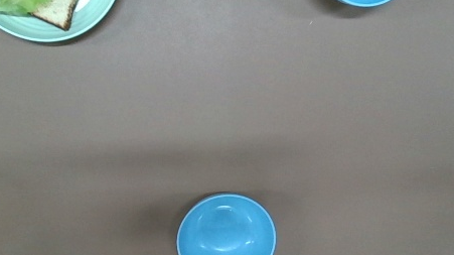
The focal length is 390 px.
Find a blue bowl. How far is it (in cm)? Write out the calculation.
Pixel: (228, 232)
Edges: (177, 239), (275, 239)
Apparent size = 275 - 177 = 98 px
Real size ≈ 13.5 cm
Distance from the camera = focal length * real size / apparent size = 390 * 13.5 / 98 = 53.7 cm
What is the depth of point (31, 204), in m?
0.549
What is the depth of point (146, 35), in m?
0.508
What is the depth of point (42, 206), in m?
0.551
